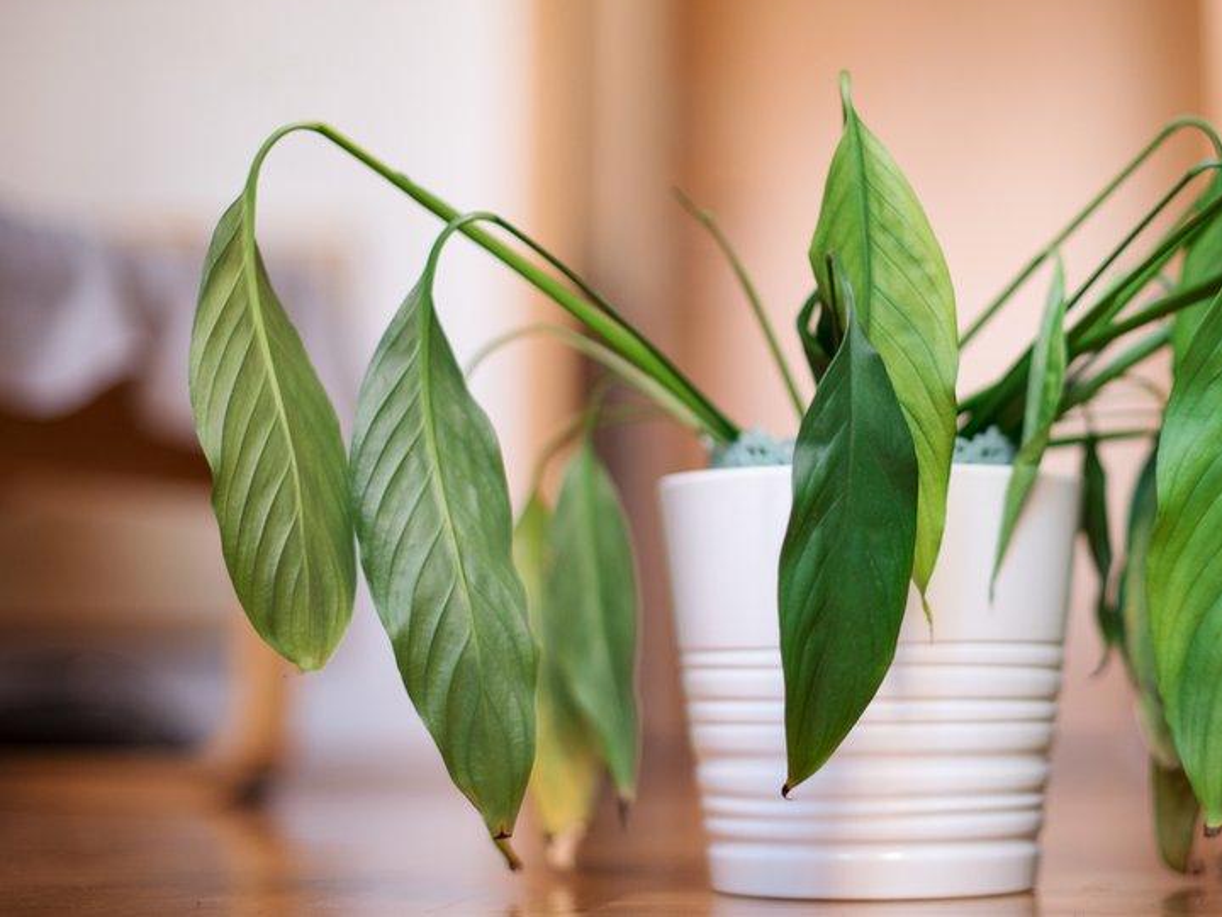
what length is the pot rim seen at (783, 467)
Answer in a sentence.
End to end, the pot rim seen at (783, 467) spans about 13.1 cm.
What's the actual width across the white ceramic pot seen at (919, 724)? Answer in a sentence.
In reality, the white ceramic pot seen at (919, 724) is 12.9 cm wide.
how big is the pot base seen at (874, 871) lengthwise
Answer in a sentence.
The longest side of the pot base seen at (874, 871) is approximately 9.9 cm.
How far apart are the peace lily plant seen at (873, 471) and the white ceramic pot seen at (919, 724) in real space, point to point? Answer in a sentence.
distance from the peace lily plant seen at (873, 471) to the white ceramic pot seen at (919, 724) is roughly 11.2 cm
